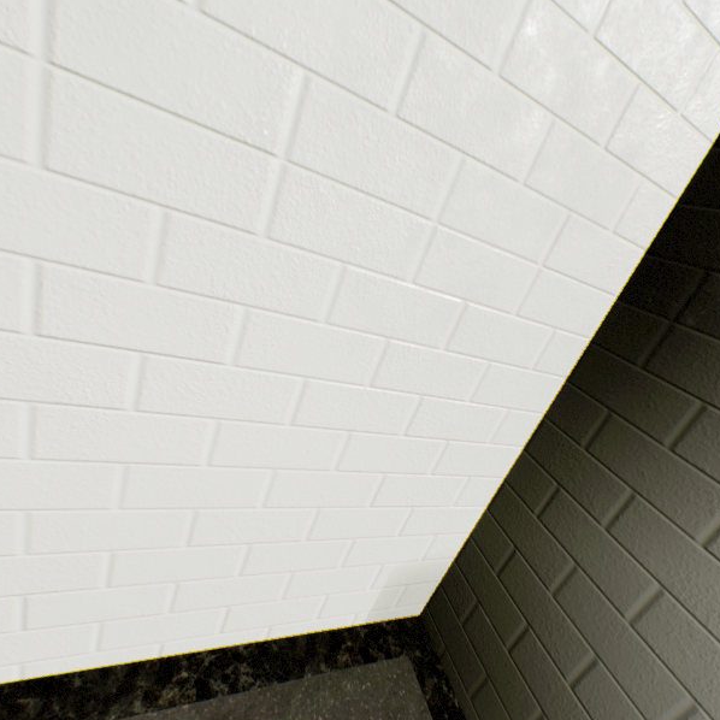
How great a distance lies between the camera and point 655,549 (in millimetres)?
1106

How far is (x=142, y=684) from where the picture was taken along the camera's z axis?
4.47ft

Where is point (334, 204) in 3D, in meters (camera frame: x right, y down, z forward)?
(-0.06, -0.36, 0.89)

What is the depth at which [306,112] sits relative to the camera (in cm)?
79

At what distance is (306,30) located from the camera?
730 millimetres

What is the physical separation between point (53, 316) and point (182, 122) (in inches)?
18.7

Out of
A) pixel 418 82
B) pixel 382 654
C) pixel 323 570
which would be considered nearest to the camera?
pixel 418 82

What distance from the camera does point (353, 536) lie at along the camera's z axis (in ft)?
4.88

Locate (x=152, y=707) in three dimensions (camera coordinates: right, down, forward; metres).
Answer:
(-0.70, 1.18, 1.32)

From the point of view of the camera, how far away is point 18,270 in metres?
0.76

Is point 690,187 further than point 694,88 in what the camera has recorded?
Yes

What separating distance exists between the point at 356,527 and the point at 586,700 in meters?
0.90

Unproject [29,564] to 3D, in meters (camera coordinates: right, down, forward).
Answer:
(-0.91, 0.56, 1.08)

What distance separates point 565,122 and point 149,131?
0.96 metres

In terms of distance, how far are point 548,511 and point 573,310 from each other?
2.46ft

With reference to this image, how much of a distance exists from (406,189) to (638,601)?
1.35m

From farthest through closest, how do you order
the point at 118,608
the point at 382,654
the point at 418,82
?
the point at 382,654 → the point at 118,608 → the point at 418,82

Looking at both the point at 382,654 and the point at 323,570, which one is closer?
the point at 323,570

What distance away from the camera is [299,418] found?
1.14 meters

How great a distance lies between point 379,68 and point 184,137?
42 centimetres

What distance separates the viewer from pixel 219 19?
69 cm

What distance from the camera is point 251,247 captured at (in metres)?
0.88

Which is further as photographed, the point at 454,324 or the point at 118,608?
the point at 118,608
